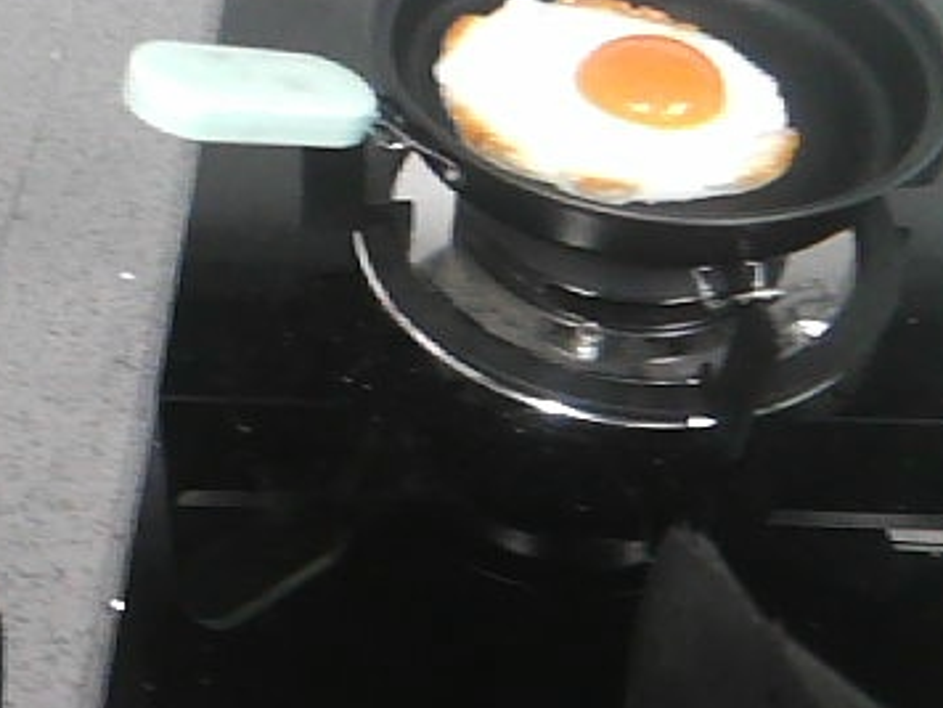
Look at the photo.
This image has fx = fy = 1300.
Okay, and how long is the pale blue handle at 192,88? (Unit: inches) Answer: 2.5
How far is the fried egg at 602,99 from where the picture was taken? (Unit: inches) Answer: 14.6
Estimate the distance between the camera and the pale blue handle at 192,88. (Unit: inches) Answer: 11.8
